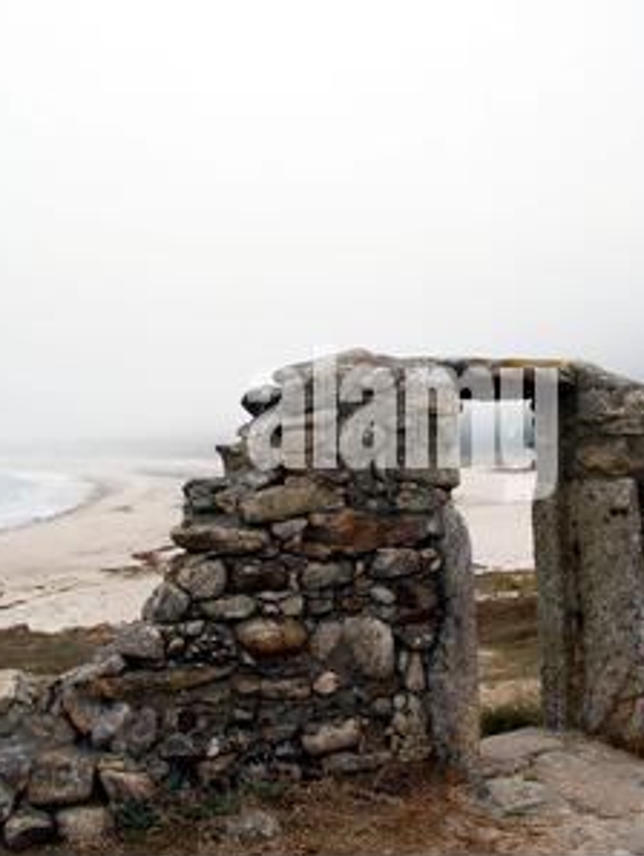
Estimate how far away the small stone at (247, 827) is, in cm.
475.4
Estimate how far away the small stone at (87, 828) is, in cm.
464.1
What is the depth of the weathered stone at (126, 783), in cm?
475.4
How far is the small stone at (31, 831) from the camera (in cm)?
453.9
